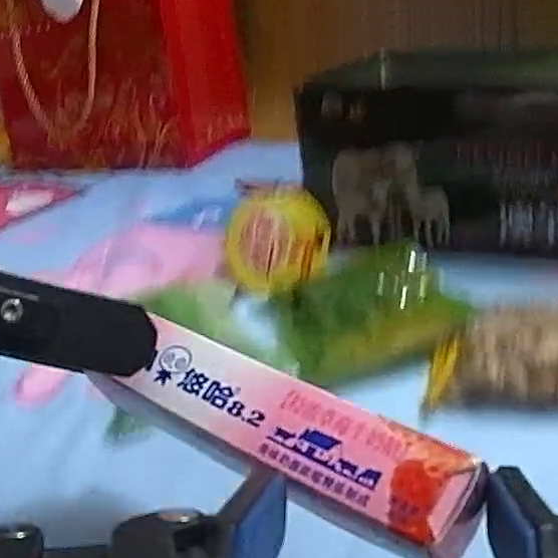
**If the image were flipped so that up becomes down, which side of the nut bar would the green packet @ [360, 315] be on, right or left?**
left

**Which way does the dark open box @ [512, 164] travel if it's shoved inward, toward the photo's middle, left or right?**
left

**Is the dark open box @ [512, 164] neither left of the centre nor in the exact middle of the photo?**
yes

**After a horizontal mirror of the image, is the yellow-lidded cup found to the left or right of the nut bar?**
right

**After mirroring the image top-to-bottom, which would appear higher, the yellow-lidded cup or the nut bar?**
the nut bar

